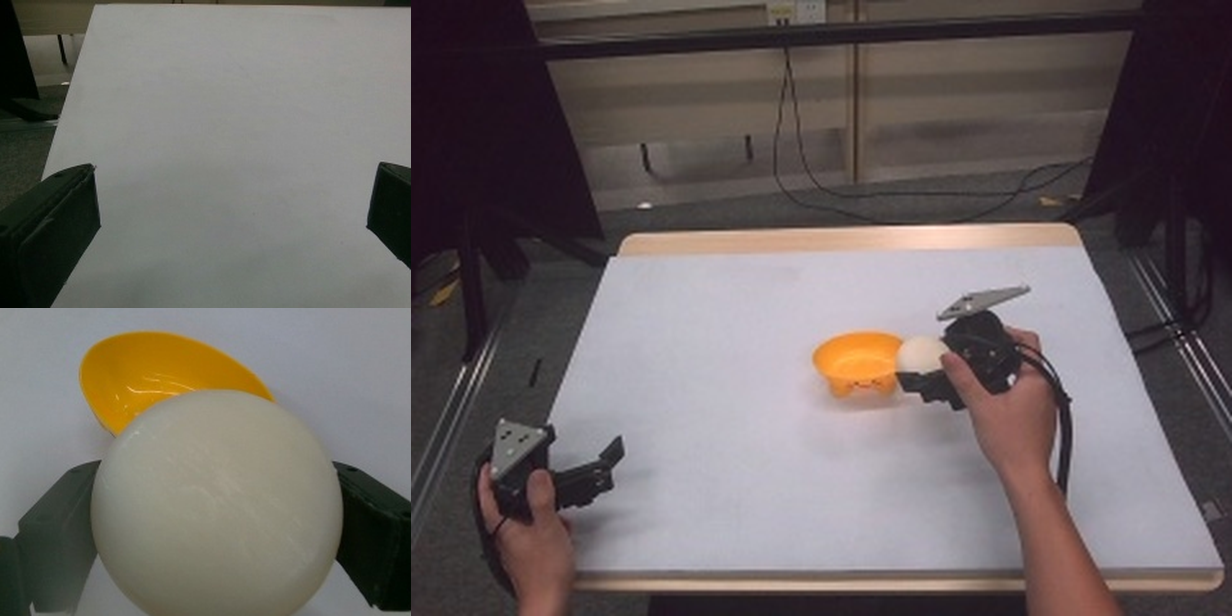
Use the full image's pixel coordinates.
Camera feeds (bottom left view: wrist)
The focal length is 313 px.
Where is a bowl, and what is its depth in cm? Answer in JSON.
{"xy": [156, 376], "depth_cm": 20.0}
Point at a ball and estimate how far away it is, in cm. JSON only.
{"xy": [216, 516], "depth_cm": 6.8}
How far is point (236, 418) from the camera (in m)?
0.077
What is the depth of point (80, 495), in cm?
7.9
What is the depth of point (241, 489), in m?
0.070
